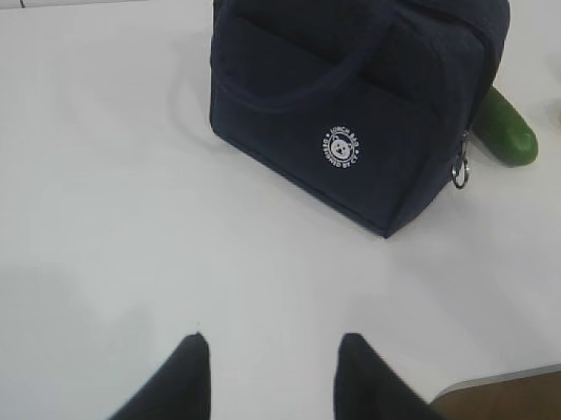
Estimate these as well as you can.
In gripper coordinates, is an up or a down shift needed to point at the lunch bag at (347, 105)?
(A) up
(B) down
(A) up
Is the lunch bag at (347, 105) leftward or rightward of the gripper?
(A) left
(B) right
(B) right
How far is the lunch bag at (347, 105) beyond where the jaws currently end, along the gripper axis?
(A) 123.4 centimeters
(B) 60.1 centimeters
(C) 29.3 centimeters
(C) 29.3 centimeters
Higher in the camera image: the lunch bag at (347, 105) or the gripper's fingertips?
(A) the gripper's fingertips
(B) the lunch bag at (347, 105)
(B) the lunch bag at (347, 105)
